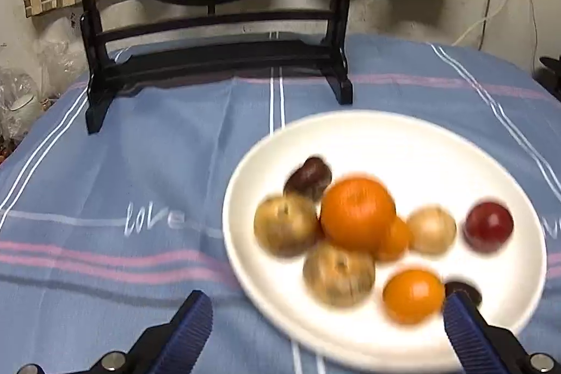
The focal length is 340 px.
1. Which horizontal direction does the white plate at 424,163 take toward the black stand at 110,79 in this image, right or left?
left
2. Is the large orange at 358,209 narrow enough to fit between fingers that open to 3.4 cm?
no
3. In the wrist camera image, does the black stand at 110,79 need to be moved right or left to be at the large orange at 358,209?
right
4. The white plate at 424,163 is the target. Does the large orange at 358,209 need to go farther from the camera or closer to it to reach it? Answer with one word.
farther
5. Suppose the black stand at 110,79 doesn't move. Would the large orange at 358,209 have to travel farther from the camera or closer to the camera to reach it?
farther
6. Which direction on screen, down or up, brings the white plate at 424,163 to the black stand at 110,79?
up
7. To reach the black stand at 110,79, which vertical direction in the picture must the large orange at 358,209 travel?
up
